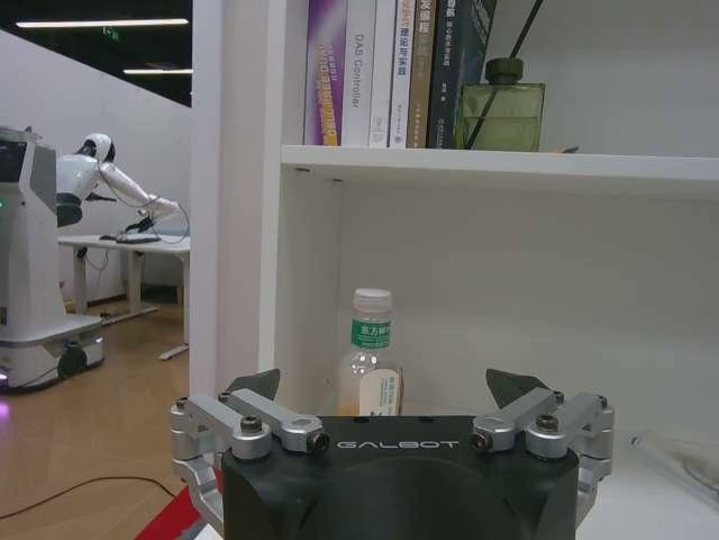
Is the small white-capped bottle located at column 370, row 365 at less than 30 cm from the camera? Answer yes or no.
No.

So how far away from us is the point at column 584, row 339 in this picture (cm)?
Approximately 61.3 cm.

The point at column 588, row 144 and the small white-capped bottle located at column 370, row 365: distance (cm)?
Approximately 41.6 cm.

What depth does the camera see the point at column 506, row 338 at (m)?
Approximately 0.636 m.

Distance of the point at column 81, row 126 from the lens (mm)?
Approximately 3733 mm.

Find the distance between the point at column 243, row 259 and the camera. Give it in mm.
Approximately 722 mm.

